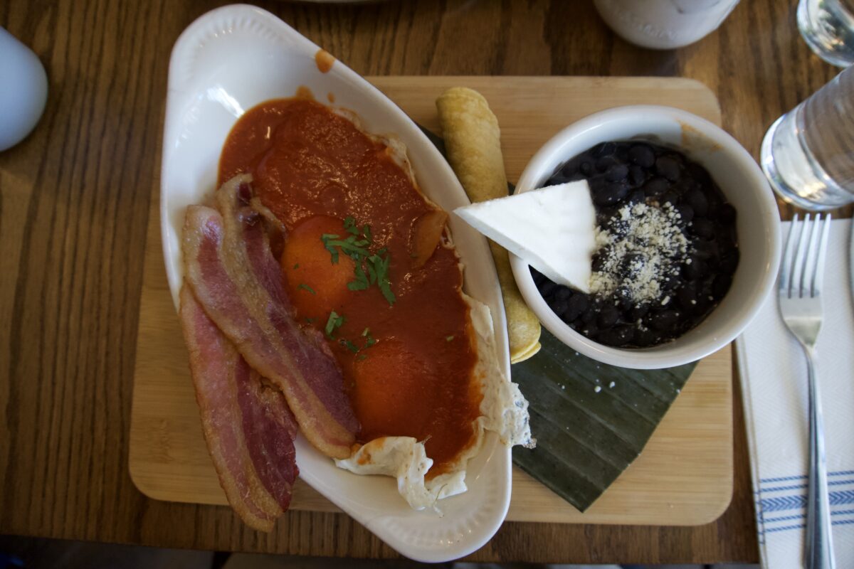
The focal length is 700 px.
The span of the white cheese wedge along its longest direction is 6.3 cm.
A ruler laid along the fried tortilla would read about 14.3 cm.
The physical width of the white ceramic bowl at (735,192) comes out to 12.1 cm.
The z-distance from the camera to the fried tortilla is 36.0 cm.
From the image, the width of the green banana leaf is estimated at 10.3 cm.
